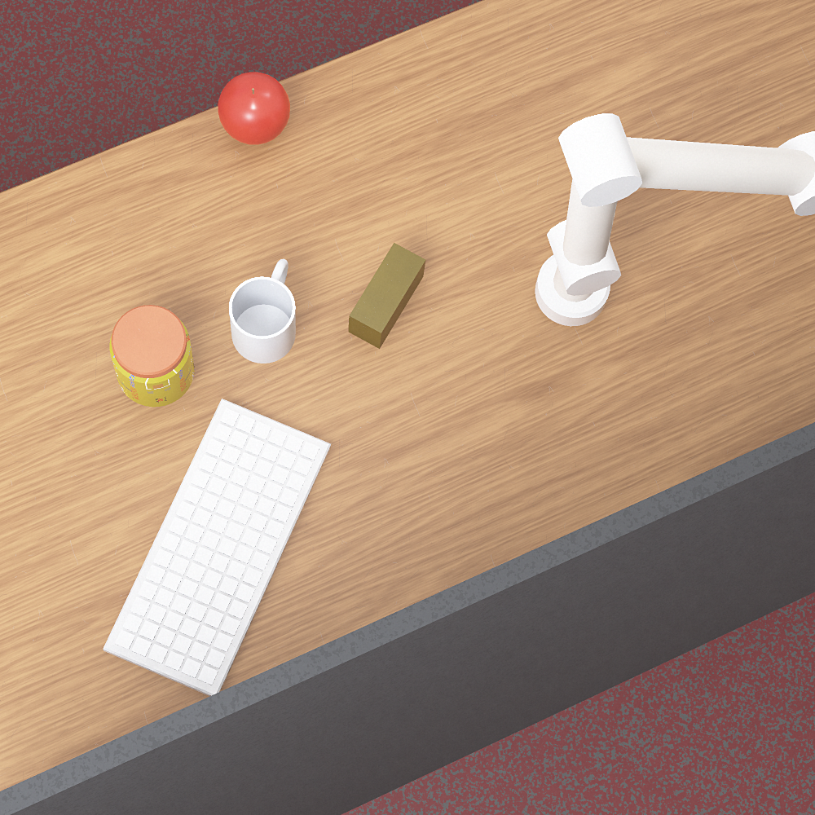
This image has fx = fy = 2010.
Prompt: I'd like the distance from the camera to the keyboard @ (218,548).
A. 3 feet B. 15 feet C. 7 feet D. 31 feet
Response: C.

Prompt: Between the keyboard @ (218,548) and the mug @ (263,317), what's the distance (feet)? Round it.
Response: 1 foot

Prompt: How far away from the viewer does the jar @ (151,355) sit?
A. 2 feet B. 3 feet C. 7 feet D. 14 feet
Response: C.

